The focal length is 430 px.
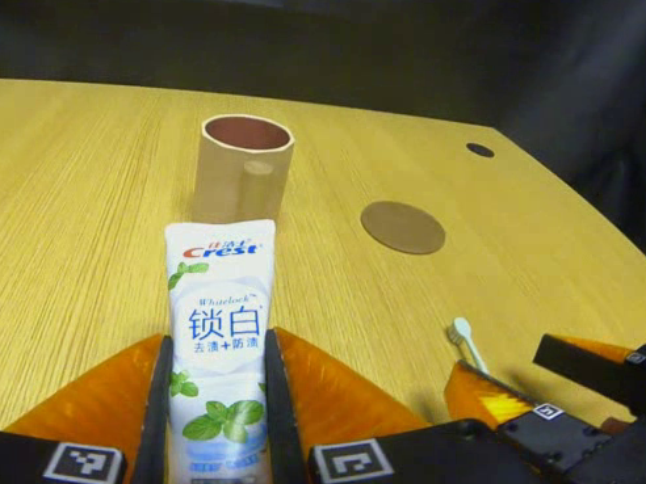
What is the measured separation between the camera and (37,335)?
0.697 ft

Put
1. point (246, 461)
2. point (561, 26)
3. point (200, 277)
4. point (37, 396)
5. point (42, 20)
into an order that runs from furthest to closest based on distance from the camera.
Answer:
point (561, 26) > point (42, 20) > point (37, 396) > point (200, 277) > point (246, 461)

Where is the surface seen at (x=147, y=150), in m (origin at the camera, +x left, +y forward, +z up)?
(0.193, 0.425, 0.114)

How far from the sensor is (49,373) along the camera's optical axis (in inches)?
7.76

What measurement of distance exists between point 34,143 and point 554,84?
0.869 m

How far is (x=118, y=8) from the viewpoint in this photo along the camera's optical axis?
47.4 cm

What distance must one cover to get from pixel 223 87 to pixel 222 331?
0.584 m

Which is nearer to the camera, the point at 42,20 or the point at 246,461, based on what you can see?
the point at 246,461

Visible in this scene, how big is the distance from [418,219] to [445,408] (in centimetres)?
23.2

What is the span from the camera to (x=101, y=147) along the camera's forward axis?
406 mm

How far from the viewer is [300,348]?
14.1cm

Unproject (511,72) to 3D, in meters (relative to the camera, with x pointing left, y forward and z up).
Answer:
(-0.375, 0.678, 0.330)

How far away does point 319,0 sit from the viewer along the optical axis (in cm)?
54.1

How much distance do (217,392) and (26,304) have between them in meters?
0.194

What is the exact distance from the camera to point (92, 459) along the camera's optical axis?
0.062 meters

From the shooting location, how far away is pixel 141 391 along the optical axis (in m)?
0.103

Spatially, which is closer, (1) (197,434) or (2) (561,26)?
(1) (197,434)

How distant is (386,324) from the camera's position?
307mm

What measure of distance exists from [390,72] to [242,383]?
2.181ft

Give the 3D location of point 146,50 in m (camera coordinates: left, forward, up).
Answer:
(0.261, 0.534, 0.330)

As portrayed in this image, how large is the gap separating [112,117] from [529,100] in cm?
74.2

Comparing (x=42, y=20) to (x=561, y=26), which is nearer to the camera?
(x=42, y=20)

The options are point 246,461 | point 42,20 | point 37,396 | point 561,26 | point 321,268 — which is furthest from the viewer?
point 561,26
